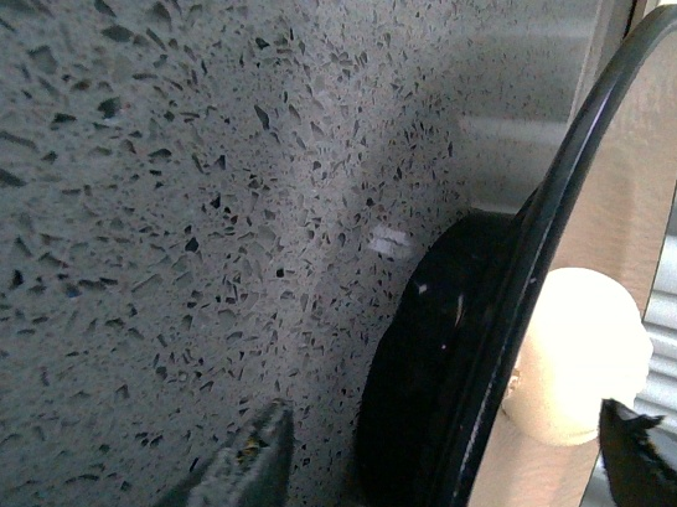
does the bun at 577,360 fall within 34 mm of gripper tips
(yes/no) No.
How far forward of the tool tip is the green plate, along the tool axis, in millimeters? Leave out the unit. Not in the image.
